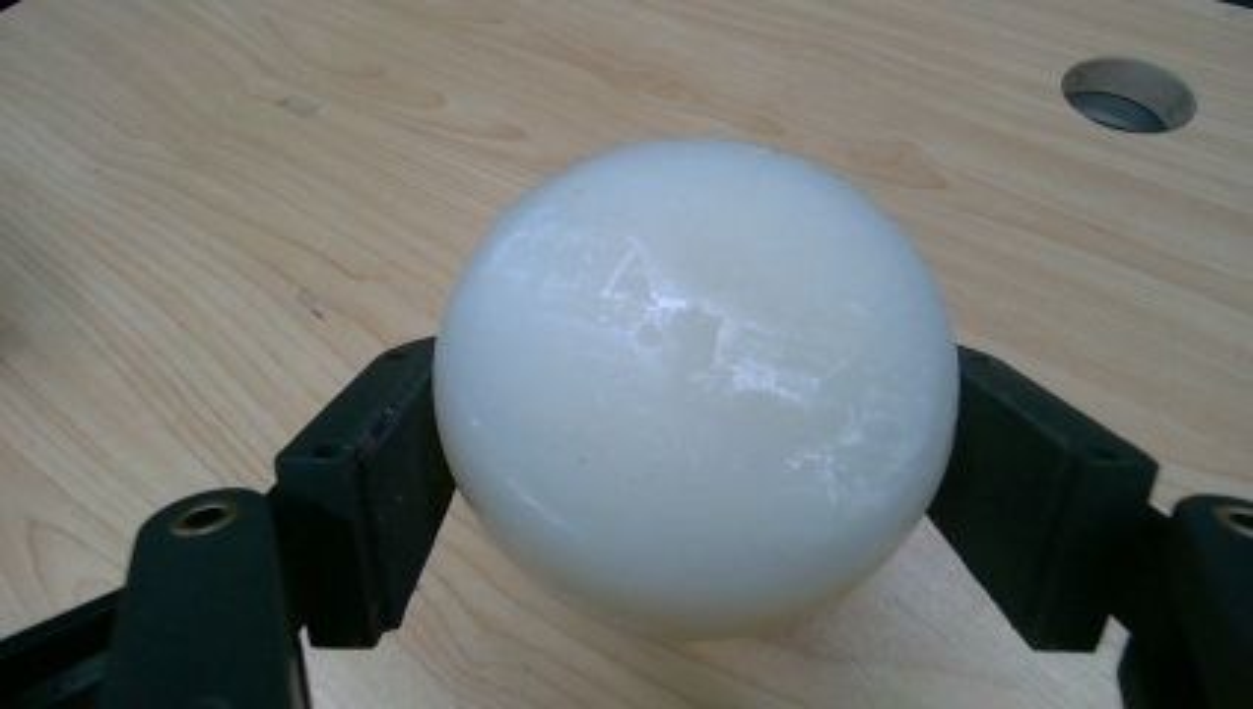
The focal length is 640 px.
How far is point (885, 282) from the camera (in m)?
0.075
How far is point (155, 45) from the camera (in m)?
0.344
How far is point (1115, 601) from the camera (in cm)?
7.0
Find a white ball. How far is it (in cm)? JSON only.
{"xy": [698, 353], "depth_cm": 7.0}
